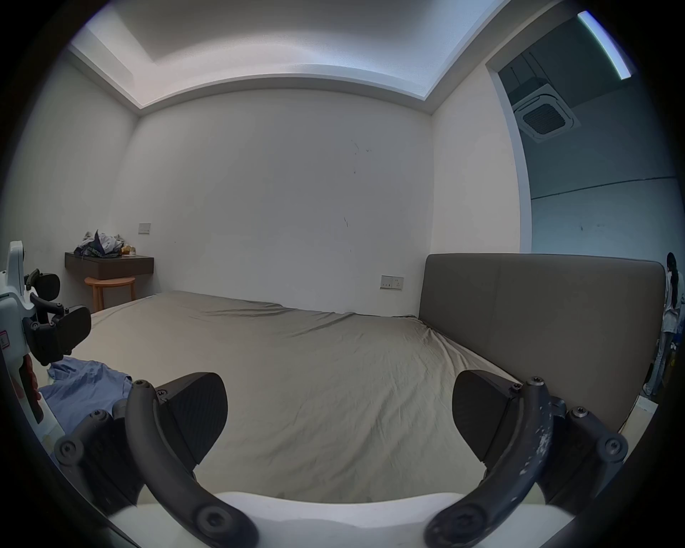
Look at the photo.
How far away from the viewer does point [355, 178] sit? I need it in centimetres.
138.7
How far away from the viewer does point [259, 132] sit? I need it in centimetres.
126.1
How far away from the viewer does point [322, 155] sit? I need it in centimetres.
134.2
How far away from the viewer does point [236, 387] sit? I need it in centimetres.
46.2
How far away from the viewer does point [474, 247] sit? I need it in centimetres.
99.5
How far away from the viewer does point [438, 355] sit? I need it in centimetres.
82.2
